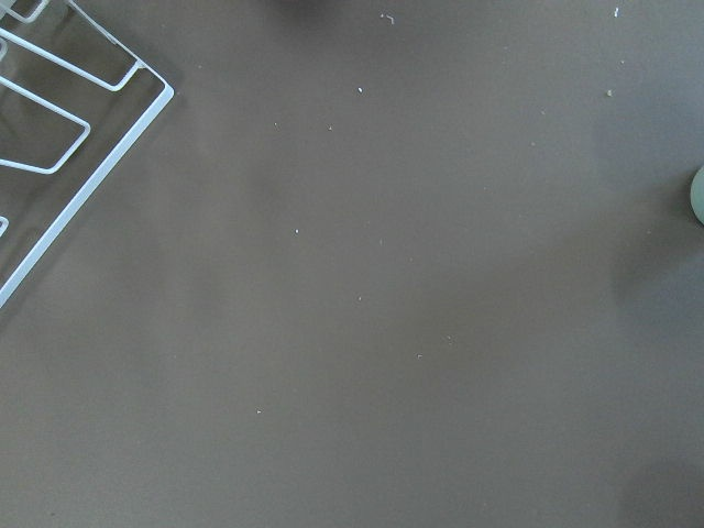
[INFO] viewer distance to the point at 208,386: 36.8 centimeters
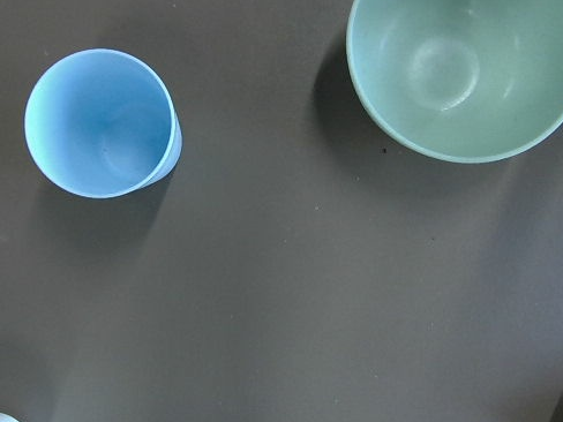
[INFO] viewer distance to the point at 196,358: 35.0 centimeters
